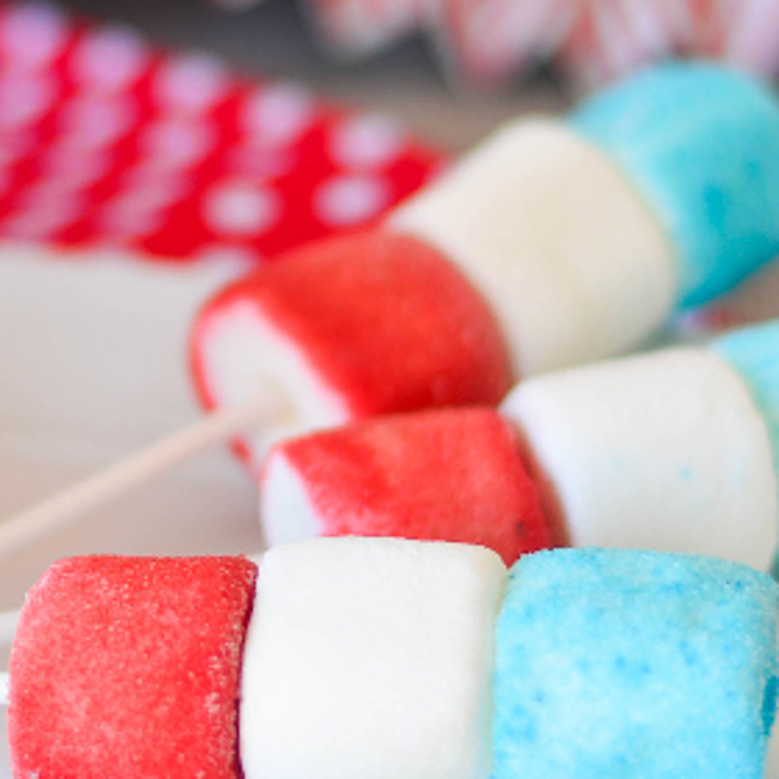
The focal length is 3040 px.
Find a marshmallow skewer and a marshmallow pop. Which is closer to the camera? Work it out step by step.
Marshmallow skewer: pixel (502, 265), depth ≈ 37.2 cm
Marshmallow pop: pixel (399, 688), depth ≈ 28.6 cm
Compare the depths: 28.6 < 37.2
Closer to the camera: marshmallow pop
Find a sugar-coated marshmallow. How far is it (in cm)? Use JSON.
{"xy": [349, 338], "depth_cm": 36.2}
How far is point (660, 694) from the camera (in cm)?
28.3
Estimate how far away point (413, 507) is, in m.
0.32
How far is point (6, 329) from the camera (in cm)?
43.0
